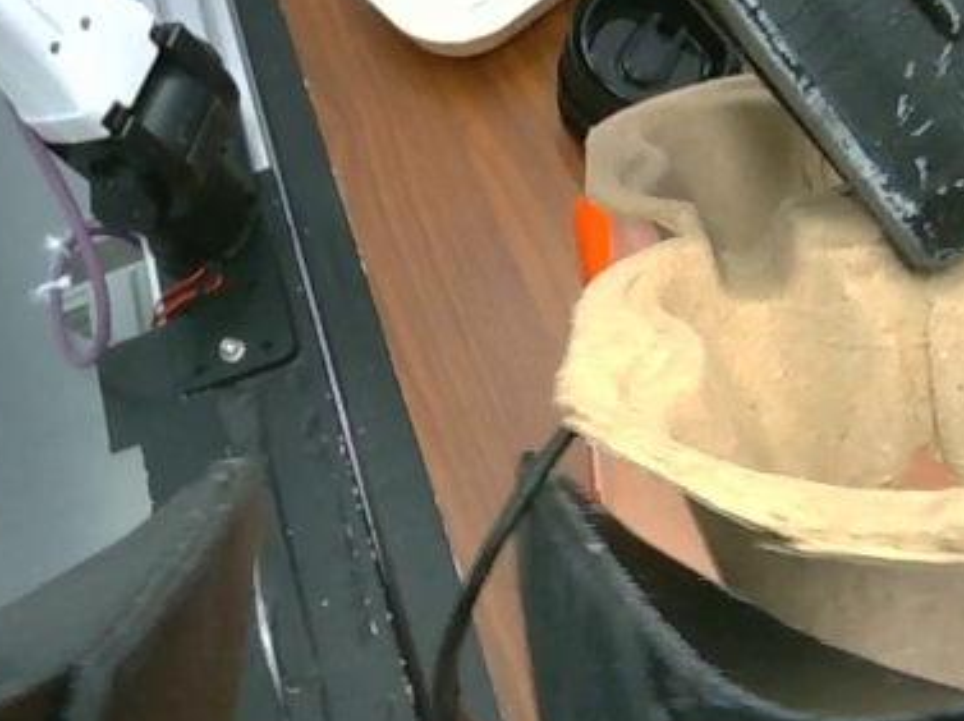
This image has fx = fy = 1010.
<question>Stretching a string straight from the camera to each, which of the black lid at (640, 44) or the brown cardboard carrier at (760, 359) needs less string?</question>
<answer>The brown cardboard carrier.</answer>
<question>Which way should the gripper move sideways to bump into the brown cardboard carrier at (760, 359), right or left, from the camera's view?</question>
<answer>Right.</answer>
